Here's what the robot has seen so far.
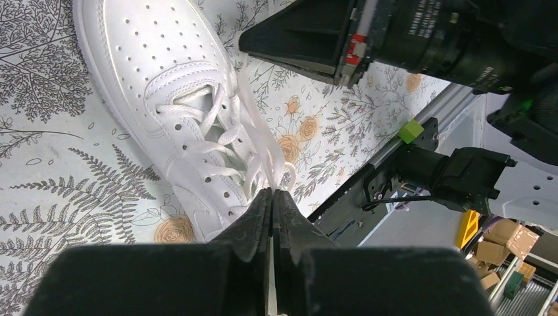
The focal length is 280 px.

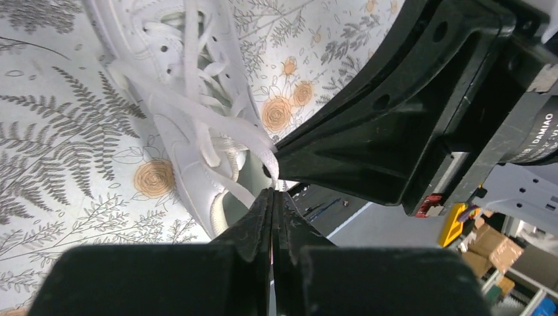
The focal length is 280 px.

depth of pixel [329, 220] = 0.460 m
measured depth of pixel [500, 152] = 0.115 m
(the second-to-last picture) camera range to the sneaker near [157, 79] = 0.170 m
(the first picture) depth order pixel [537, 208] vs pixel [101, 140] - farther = pixel [537, 208]
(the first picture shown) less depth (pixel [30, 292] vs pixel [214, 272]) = pixel [214, 272]
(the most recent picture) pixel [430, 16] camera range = 0.116 m
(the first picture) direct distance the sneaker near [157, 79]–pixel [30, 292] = 0.202 m
